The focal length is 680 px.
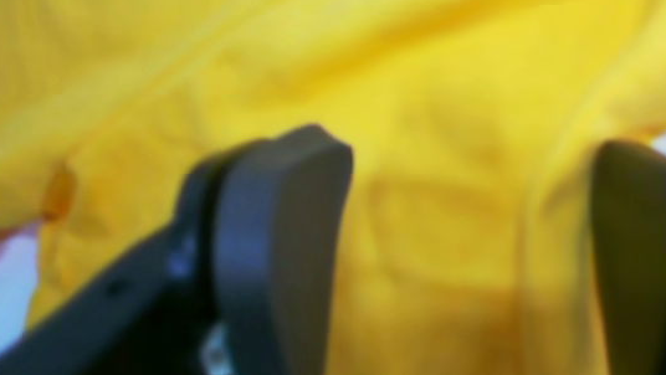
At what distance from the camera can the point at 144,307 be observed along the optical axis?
0.08m

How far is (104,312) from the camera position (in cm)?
7.9

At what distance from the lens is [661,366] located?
7.9 cm

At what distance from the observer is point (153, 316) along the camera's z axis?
8.0 cm
